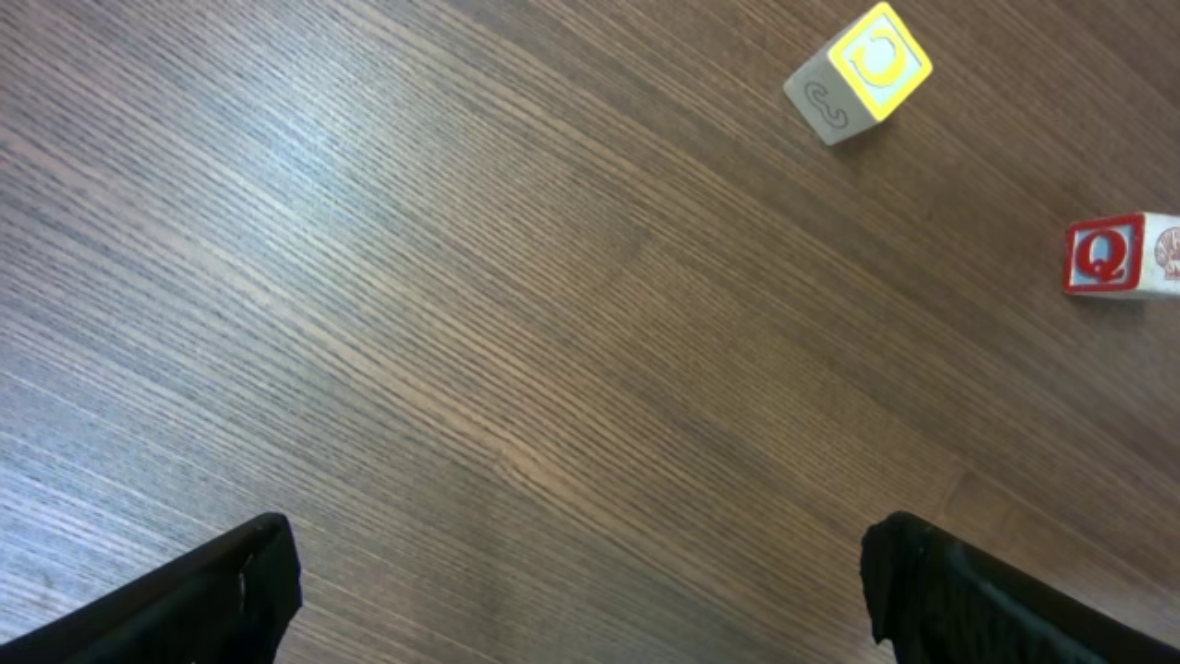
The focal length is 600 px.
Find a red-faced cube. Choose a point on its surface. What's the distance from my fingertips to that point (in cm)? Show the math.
Where the fingertips would meet: pixel (586, 545), depth ≈ 9.5 cm
Red-faced cube: pixel (1125, 248), depth ≈ 22.8 cm
Ahead = object depth - fingertip depth = 22.8 - 9.5 = 13.3 cm
Right of the fingertips ≈ 20.6 cm
Down from the fingertips ≈ -6.7 cm
Total distance = √(ahead² + right² + down²) = √(13.3² + 20.6² + (-6.7)²) = 25.4 cm
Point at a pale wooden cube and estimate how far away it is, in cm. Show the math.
Position in the image: (871, 65)
Opposite edges: (830, 41), (889, 113)
Apparent size = √((889 - 830)² + (113 - 41)²) = 93 px
Actual size ≈ 3.1 cm
Depth = focal length · actual size / apparent size = 600 · 3.1 / 93 = 20.0 cm
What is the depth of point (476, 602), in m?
0.209
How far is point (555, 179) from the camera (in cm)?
21.1
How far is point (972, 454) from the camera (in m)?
0.244
